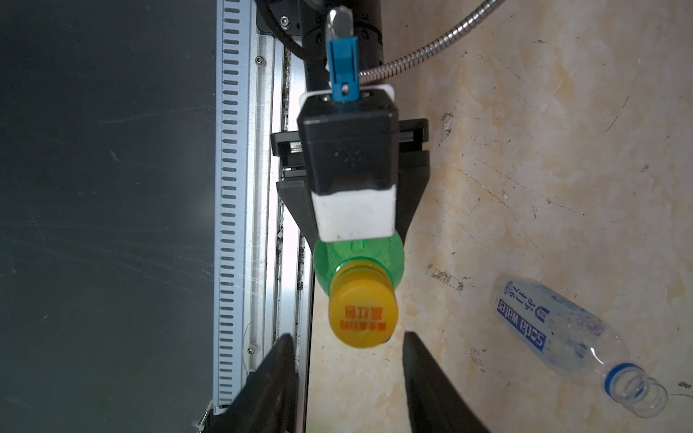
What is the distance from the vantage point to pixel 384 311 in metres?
0.10

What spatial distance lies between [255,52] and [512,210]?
14.85 inches

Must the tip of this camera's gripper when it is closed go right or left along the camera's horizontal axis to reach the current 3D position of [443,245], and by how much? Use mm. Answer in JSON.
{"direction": "right", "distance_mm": 127}

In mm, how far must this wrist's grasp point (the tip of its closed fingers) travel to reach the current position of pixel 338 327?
9

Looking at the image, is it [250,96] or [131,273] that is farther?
[131,273]

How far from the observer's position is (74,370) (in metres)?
0.34

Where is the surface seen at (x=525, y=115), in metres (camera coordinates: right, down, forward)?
(0.225, -0.116, 0.309)

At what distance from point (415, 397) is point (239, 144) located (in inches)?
12.30

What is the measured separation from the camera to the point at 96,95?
0.983 feet

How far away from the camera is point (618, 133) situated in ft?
1.03

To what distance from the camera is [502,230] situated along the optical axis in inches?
12.85

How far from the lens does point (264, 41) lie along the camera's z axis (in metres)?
0.29

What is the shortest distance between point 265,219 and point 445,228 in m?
0.24

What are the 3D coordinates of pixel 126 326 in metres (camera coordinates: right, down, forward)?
(-0.310, 0.147, 0.337)

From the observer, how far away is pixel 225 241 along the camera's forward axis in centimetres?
32.4

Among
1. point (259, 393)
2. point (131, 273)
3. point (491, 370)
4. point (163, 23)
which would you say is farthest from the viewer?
point (491, 370)

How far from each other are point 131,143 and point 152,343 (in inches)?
10.06

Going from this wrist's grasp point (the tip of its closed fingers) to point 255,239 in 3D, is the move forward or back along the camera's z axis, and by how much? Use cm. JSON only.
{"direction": "forward", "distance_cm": 22.9}

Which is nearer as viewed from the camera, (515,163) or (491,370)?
(515,163)

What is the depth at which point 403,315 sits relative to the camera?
0.34 meters

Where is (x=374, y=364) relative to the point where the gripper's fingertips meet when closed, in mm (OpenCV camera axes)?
(36, 152, 252)

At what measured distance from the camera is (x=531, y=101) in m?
0.31

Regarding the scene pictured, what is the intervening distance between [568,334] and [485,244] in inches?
4.92

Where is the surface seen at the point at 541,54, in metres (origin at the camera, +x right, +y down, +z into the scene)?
(0.239, -0.183, 0.301)

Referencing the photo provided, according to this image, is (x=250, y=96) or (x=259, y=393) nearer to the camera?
(x=259, y=393)

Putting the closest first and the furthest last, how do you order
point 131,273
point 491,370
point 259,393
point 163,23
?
1. point 259,393
2. point 163,23
3. point 131,273
4. point 491,370

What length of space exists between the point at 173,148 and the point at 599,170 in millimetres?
554
